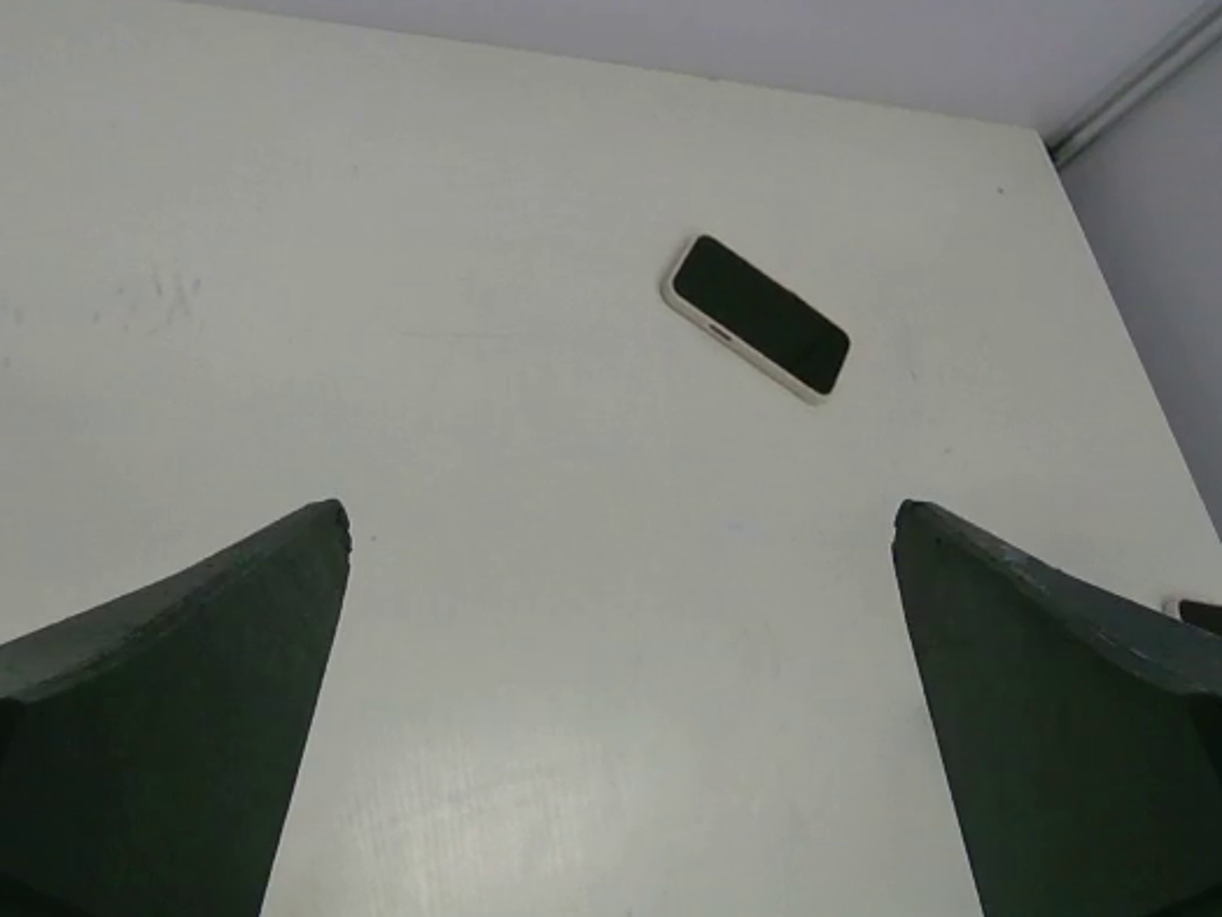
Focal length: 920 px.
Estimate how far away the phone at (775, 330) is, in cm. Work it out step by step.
Physical size ~ 14.8 cm
Endpoints: (677, 263), (838, 374)
Apparent size = sqrt((838 - 677)**2 + (374 - 263)**2) = 196 px
Distance from the camera = focal length * physical size / apparent size = 920 * 14.8 / 196 = 69.5 cm
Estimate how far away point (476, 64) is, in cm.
69.0
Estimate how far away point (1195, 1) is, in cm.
82.7
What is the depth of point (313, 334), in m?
0.55
